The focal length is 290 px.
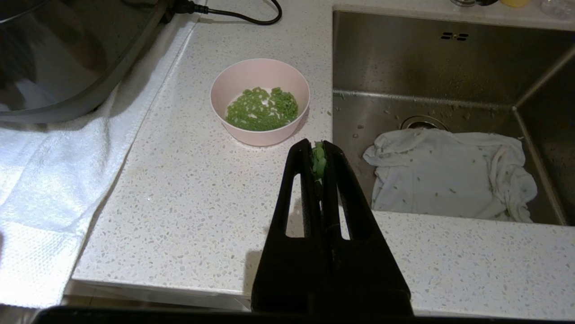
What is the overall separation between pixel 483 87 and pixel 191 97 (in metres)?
0.59

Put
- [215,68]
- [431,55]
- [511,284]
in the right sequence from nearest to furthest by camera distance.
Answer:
[511,284] < [215,68] < [431,55]

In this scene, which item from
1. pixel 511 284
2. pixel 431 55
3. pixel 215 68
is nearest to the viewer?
pixel 511 284

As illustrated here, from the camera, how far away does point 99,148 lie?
1.105ft

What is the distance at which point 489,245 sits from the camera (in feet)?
0.96

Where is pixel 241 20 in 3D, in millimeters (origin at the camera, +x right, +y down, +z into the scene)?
(-78, -232, 471)

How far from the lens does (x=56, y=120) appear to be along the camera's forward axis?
0.32 m

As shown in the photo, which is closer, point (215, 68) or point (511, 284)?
point (511, 284)

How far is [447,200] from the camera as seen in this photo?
1.740 ft

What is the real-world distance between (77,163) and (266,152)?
0.21 metres

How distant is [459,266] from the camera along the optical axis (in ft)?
0.93

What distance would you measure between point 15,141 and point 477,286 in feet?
1.70

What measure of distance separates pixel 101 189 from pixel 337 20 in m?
0.46

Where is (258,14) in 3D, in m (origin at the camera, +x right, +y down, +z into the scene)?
(-0.052, -0.248, 0.482)

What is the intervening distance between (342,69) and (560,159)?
0.45 metres

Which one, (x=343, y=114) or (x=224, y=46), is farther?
(x=343, y=114)

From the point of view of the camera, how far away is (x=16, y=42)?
23.6cm

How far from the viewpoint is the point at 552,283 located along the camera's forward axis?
0.908 ft

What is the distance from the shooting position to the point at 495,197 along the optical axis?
0.54 meters

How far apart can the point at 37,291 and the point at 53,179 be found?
116 millimetres

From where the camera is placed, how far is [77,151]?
0.33m

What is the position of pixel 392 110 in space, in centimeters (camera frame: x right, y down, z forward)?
(22.4, -11.6, 63.6)

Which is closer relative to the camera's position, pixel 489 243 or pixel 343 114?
pixel 489 243
